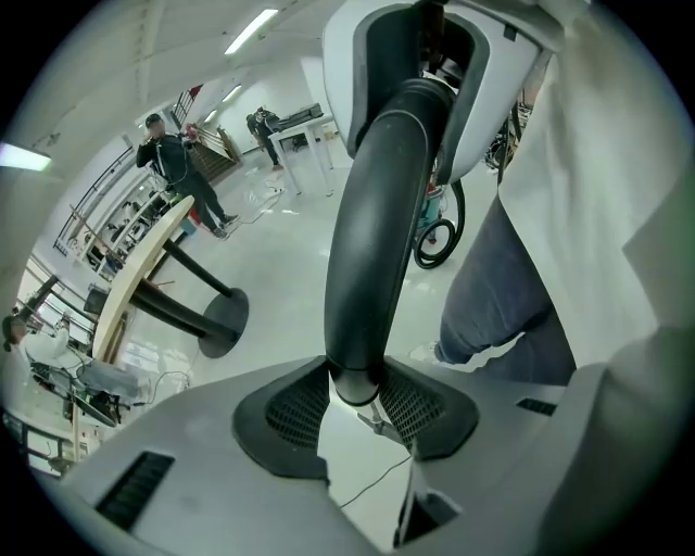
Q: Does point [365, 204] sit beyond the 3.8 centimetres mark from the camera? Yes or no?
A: yes
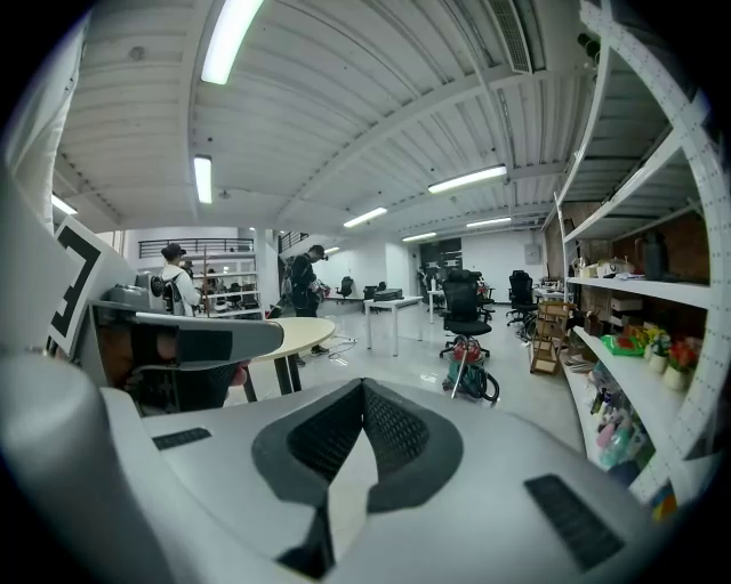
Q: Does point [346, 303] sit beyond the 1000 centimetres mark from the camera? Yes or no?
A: no
